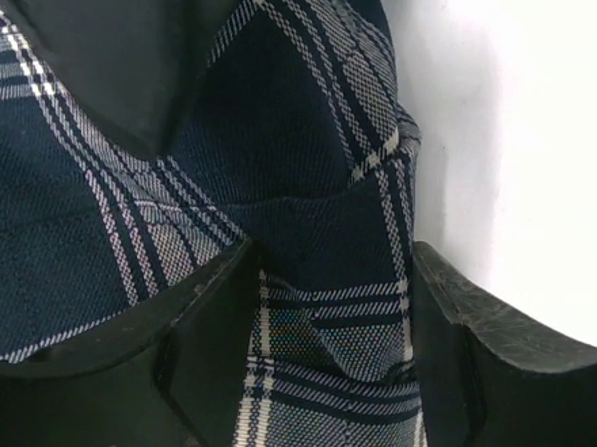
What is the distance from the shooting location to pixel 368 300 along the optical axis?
0.134 m

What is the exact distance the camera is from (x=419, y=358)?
120mm

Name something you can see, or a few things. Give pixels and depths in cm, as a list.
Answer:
- plaid skirt [35, 198]: 15.8 cm

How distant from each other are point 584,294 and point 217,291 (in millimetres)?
109

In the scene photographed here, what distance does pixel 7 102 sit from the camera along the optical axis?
154 millimetres

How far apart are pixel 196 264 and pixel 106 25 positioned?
0.287 feet

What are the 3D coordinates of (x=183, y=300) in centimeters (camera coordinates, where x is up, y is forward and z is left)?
(-1.4, 10.3, 2.1)

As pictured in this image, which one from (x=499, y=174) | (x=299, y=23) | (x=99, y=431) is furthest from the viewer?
(x=499, y=174)

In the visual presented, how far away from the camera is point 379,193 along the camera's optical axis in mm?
132

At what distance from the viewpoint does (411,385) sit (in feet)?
0.457

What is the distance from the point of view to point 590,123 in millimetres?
140

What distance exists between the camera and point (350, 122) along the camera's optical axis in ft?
0.429

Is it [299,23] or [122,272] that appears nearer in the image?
[299,23]

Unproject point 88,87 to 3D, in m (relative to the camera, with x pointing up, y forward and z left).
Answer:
(0.021, 0.083, 0.032)

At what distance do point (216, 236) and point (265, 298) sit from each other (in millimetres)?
21

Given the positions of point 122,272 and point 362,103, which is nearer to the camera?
point 362,103

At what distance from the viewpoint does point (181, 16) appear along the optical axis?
6.8 cm

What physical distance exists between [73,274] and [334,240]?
76 mm
